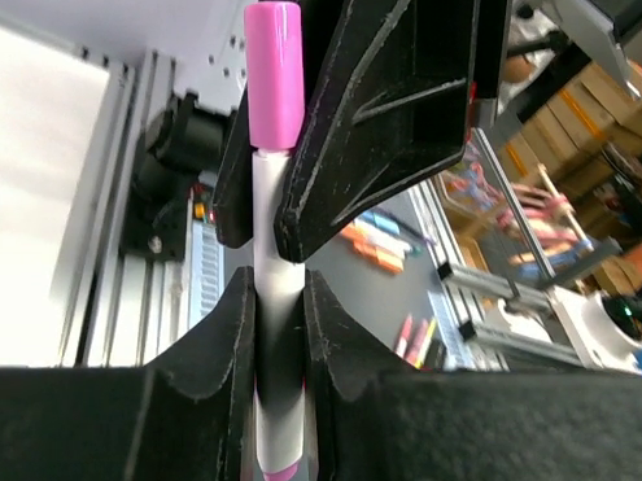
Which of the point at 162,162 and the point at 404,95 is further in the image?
the point at 162,162

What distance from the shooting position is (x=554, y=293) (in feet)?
3.10

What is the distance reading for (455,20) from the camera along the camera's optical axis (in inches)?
5.24

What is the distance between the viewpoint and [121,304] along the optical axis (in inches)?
18.84

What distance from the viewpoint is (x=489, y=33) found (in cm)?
14.4

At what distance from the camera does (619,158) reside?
329.1 centimetres

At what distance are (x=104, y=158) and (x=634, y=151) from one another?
3967mm

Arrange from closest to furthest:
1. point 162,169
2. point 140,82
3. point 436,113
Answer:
1. point 436,113
2. point 162,169
3. point 140,82

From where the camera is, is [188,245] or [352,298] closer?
[188,245]

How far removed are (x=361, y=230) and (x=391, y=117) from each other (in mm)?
620

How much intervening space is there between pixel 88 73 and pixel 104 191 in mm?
210

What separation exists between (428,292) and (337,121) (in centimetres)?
69.7

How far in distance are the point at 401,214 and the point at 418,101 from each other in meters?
0.75

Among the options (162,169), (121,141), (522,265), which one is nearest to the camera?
(162,169)

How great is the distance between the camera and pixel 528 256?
85.42 inches

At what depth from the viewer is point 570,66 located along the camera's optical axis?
13.880 ft

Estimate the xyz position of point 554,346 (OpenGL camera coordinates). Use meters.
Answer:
(0.379, -0.172, -0.850)

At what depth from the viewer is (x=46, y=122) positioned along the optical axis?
56.2 centimetres

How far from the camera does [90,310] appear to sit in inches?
18.50

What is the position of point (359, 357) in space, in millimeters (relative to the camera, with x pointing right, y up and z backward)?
(6, -19, -85)

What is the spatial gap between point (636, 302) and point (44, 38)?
102.7 cm

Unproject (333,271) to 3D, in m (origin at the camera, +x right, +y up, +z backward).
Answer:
(0.016, -0.041, -0.685)

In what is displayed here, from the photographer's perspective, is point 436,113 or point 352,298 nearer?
point 436,113
